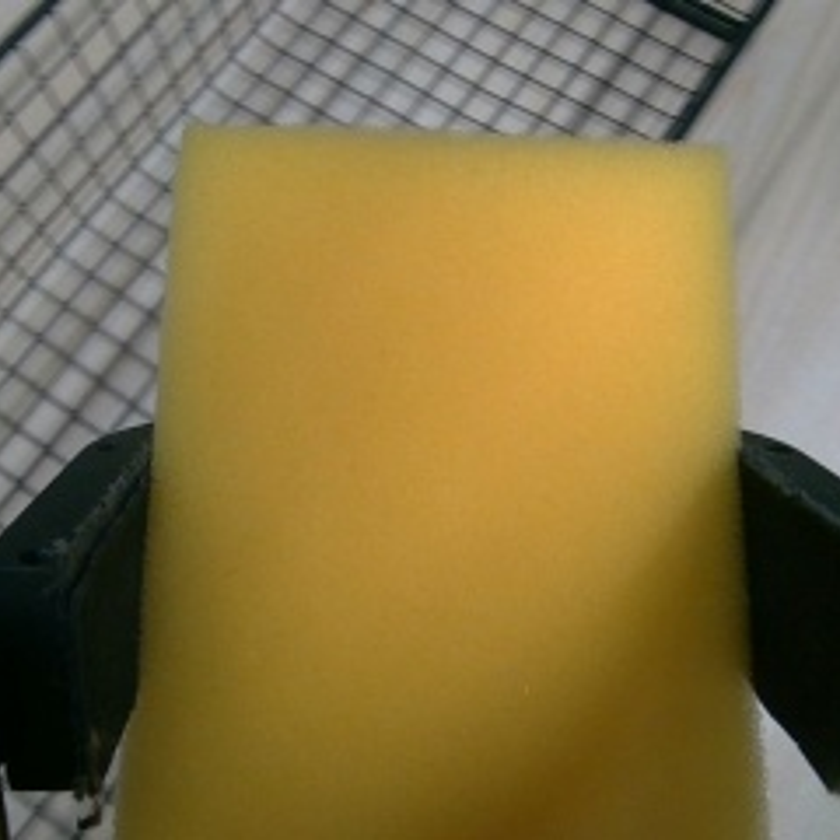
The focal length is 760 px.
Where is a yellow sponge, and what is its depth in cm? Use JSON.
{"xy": [442, 635], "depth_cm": 7.9}
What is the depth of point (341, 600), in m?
0.080
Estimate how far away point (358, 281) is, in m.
0.084
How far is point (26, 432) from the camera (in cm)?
23.3
